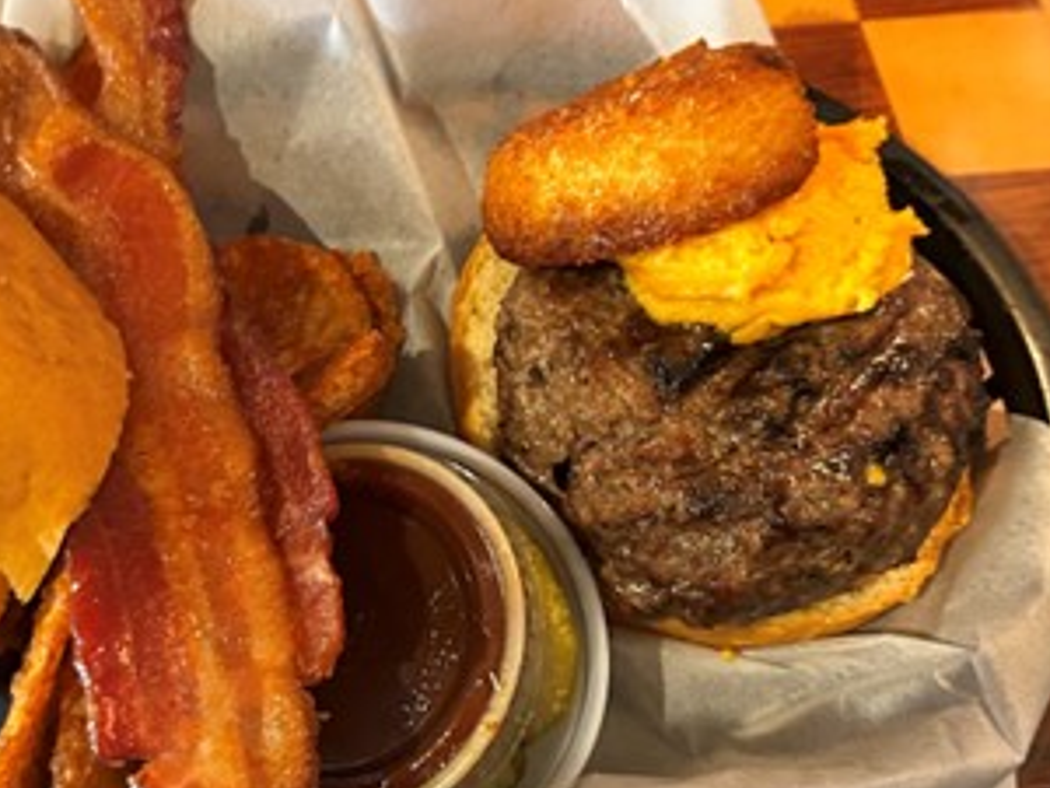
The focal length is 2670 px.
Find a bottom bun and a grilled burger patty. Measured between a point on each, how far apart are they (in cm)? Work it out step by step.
Bottom bun: at (841, 604), depth ≈ 52.6 cm
Grilled burger patty: at (736, 439), depth ≈ 50.8 cm
Gap across the image ≈ 4.0 cm
Depth gap = 52.6 - 50.8 = 1.8 cm
Total distance = √(gap across the image² + depth gap²) = √(4.0² + 1.8²) = 4.4 cm
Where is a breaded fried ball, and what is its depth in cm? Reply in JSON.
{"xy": [652, 159], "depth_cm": 49.5}
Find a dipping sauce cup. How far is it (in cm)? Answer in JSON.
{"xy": [449, 649], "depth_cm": 51.5}
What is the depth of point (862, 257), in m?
0.499
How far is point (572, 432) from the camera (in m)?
0.522
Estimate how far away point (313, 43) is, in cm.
58.2
